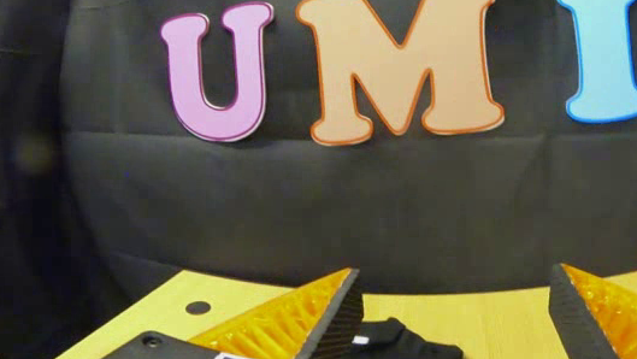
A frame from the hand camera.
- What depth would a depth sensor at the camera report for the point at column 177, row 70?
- approx. 0.736 m
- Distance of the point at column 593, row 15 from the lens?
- approx. 0.487 m
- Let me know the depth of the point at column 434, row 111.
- approx. 0.615 m
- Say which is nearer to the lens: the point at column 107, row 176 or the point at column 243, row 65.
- the point at column 243, row 65
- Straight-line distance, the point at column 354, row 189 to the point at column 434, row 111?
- approx. 0.204 m
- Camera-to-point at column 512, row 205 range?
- approx. 0.616 m
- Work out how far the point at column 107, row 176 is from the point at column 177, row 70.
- approx. 0.333 m
